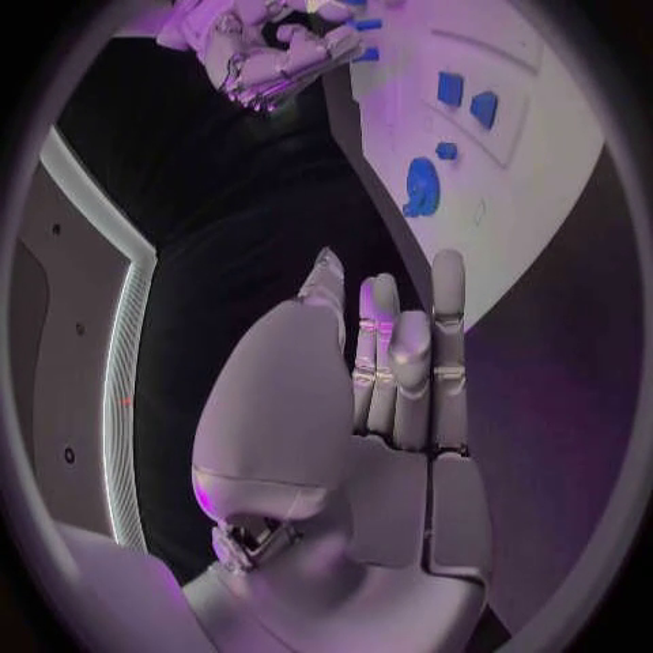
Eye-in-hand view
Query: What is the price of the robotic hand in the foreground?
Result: The price of the robotic hand cannot be determined from the photo.
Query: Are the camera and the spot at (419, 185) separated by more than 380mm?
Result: no
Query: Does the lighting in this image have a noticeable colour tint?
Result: Yes, a purple or magenta tint is visible across parts of the image.
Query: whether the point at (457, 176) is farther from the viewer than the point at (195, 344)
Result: no
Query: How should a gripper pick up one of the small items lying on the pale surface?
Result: Grasp it gently by opposite sides.
